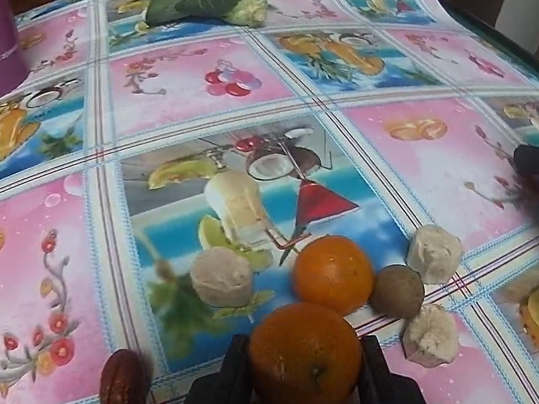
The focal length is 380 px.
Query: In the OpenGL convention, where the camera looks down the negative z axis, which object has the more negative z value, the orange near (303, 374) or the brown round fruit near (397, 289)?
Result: the brown round fruit
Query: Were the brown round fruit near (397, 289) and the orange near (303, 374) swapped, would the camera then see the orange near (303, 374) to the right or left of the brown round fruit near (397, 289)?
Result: right
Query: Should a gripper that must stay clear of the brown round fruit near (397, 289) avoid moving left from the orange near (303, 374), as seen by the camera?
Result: no
